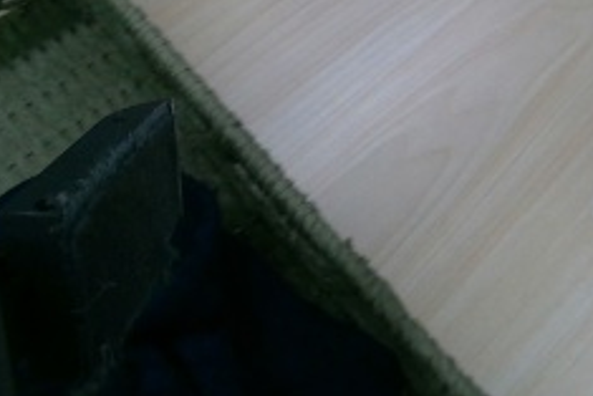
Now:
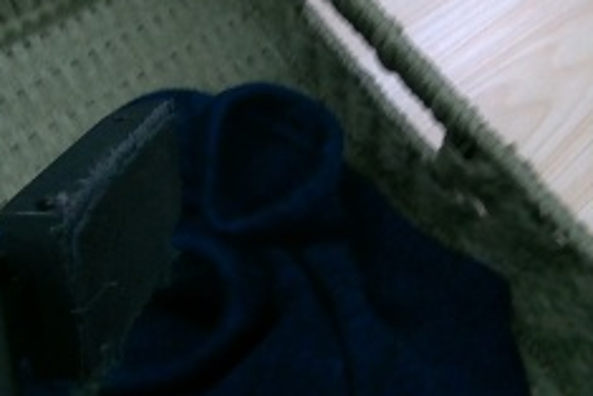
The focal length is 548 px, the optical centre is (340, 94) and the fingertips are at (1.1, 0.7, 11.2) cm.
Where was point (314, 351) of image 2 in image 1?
out of view
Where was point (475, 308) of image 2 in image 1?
[366, 383]
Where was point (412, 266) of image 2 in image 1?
[304, 342]
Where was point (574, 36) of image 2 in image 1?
[472, 79]
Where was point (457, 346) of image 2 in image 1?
out of view
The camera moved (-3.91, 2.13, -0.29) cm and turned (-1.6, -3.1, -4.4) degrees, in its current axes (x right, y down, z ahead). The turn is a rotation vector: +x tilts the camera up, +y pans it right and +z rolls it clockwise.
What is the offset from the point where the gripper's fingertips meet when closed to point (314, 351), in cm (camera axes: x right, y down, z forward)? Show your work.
Same point in image 1: out of view, so can't triangulate
Depth ≈ 19.4 cm
Right of the camera = (x - centre x) · depth / focal length = (314 - 340) · 19.4 / 548 = -0.9 cm
Down from the camera = (y - centre y) · depth / focal length = (351 - 94) · 19.4 / 548 = 9.1 cm
From the fingertips = (right, down, depth) - fingertips = (-0.9, 9.1, 19.4) - (1.1, 0.7, 11.2) = (-2.0, 8.4, 8.2) cm
Would the fingertips close on that exact spot? no
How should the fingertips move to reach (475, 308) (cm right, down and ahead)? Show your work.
Same point in image 1: (366, 383)
Lens distortion: small
With the camera's turn undone = (366, 383) rotated by (1.6, 3.1, 4.4) degrees = (374, 367)
Disparity in x = 374 - 475 = -101 px
Pixels from centre = 374 - 340 = 34 px
Depth = (focal length · move right - pixels from centre · move ahead) / disparity = (548 · (-3.91) - 34 · (-0.29)) / (-101) = (-2142.68 - (-9.86)) / (-101) = -2132.82 / (-101) = 21.1 cm
Right of the camera = (x - centre x) · depth / focal length = (475 - 340) · 21.1 / 548 = 5.2 cm
Down from the camera = (y - centre y) · depth / focal length = (308 - 94) · 21.1 / 548 = 8.2 cm
From the fingertips = (right, down, depth) - fingertips = (5.2, 8.2, 21.1) - (1.1, 0.7, 11.2) = (4.1, 7.5, 9.9) cm
Would the fingertips close on that exact spot? no
